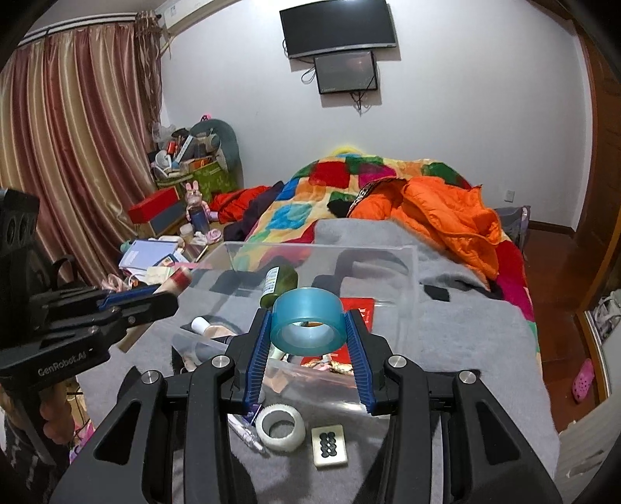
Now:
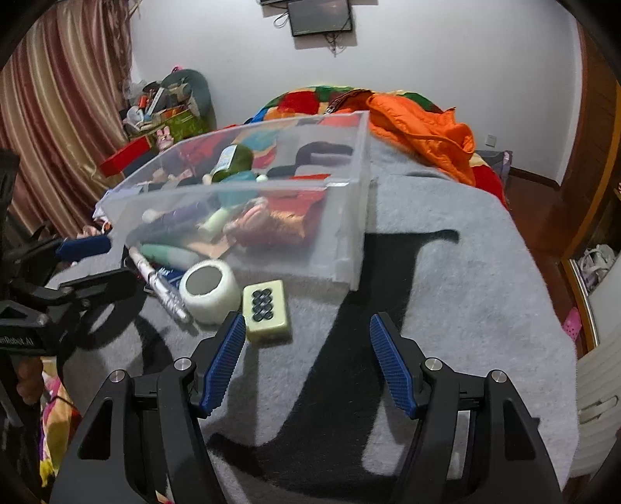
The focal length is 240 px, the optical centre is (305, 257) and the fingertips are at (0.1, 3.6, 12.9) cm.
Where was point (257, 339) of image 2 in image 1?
[323, 466]
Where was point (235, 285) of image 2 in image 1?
[304, 427]
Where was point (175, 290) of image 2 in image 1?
[251, 427]
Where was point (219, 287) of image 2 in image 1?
[294, 433]
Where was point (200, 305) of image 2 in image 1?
[278, 445]
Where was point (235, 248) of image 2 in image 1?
[294, 383]
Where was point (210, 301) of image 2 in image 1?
[287, 445]
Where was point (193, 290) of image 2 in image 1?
[270, 433]
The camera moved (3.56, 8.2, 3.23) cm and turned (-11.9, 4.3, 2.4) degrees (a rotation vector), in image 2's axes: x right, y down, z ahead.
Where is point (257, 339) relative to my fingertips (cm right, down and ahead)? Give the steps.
Same point in image 1: (323, 466)
Lens distortion: too large to triangulate
Depth: about 12.8 cm
Right of the camera: about -2.7 cm
Down from the camera: about 4.6 cm
Offset = (right, down, depth) - fingertips = (-2.7, 4.6, 12.8) - (0.1, 3.6, 12.9) = (-2.8, 1.0, -0.1) cm
Between the fingers? maybe
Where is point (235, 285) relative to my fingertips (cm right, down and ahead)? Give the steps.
Same point in image 1: (304, 427)
Lens distortion: too large to triangulate
Depth: about 14.6 cm
Right of the camera: about -4.4 cm
Down from the camera: about 1.8 cm
Offset = (right, down, depth) - fingertips = (-4.4, 1.8, 14.6) - (0.1, 3.6, 12.9) = (-4.5, -1.8, 1.7) cm
Between the fingers? no
